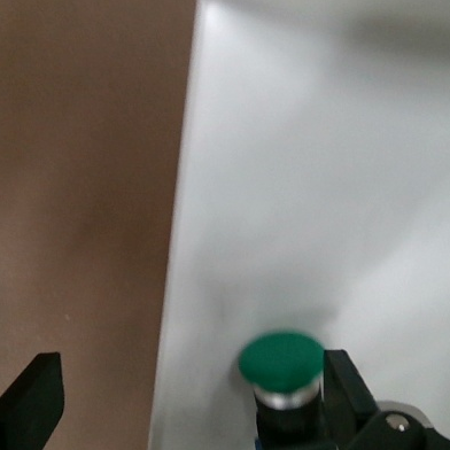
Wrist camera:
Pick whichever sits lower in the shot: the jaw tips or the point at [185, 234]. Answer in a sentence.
In the shot, the jaw tips appear lower than the point at [185, 234].
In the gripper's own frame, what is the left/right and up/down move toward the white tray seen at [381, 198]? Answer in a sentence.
To line the gripper up with the white tray seen at [381, 198] in its own frame, it should move 91 millimetres to the right and 52 millimetres up.
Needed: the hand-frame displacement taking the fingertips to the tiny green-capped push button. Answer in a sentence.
To land the fingertips on the tiny green-capped push button, translate the gripper 40 millimetres to the right, 25 millimetres down and 46 millimetres forward.
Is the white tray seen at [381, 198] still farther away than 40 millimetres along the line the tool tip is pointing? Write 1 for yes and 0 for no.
1
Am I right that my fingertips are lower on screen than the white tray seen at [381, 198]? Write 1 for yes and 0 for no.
1.
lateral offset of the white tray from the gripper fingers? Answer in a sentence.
The left/right gap between the gripper fingers and the white tray measures 91 millimetres to the right.
